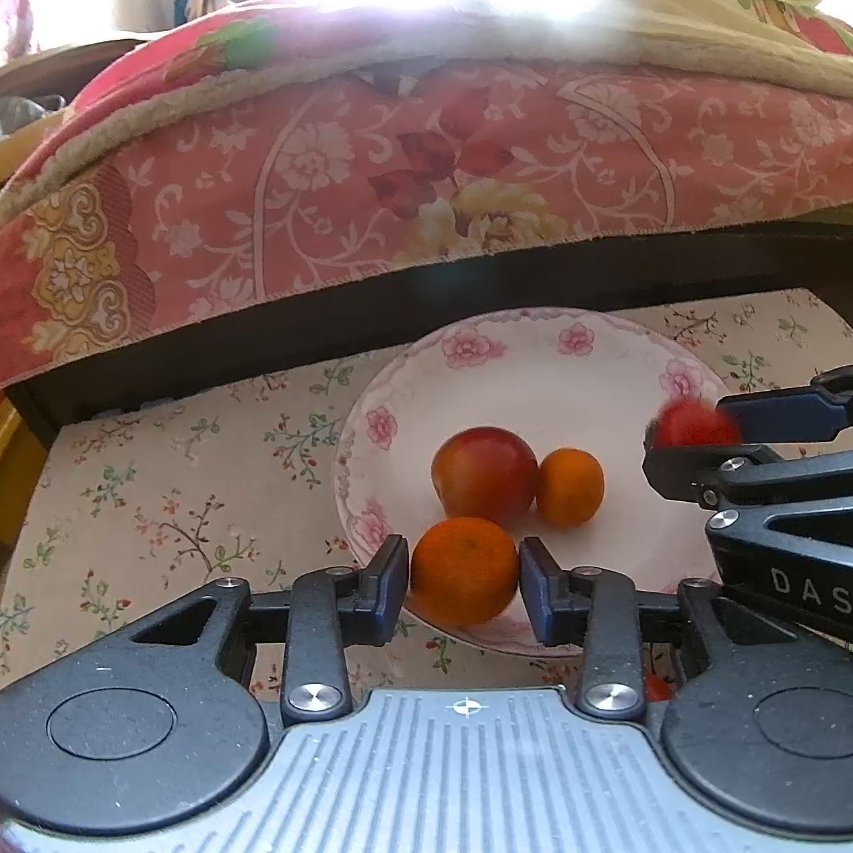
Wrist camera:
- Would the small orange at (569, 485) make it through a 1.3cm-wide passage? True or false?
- False
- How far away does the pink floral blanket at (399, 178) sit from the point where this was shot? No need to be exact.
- 25cm
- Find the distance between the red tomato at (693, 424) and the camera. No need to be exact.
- 16cm
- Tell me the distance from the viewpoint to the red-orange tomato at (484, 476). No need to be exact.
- 19cm
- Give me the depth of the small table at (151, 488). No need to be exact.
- 24cm
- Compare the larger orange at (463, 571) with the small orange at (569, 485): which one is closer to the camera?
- The larger orange
